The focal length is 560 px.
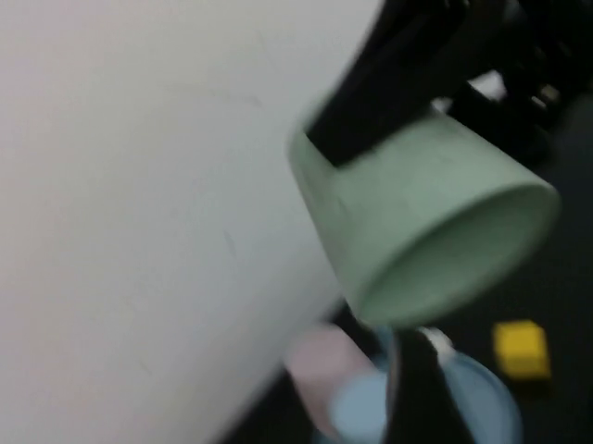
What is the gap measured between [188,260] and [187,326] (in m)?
0.067

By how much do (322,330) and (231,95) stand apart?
25.1 centimetres

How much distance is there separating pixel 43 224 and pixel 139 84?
14.7 cm

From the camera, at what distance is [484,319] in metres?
0.634

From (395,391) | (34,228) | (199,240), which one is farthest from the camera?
(199,240)

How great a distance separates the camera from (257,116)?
590 millimetres

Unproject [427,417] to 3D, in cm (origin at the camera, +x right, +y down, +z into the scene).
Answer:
(1.8, 2.7, 8.1)

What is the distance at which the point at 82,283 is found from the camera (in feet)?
1.602

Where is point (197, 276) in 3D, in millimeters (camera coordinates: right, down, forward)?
(-102, 49, 566)

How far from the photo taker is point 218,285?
23.05 inches

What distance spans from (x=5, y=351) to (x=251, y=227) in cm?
25.8

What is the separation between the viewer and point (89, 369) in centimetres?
50.2

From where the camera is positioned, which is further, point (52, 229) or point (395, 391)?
point (52, 229)

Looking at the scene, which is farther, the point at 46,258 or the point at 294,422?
the point at 294,422

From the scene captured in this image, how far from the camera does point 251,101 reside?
22.91 inches

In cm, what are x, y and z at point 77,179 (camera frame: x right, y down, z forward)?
(-18.6, -4.0, 47.5)

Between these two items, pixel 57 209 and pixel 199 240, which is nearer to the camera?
pixel 57 209

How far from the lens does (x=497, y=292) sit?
2.161ft

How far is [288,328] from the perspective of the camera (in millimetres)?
663

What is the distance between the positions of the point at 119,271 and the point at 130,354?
0.266ft

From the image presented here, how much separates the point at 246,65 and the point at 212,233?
175 mm

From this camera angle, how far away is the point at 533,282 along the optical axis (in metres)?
0.649

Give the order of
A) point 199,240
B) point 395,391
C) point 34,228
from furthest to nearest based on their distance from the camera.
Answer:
point 199,240 > point 34,228 > point 395,391
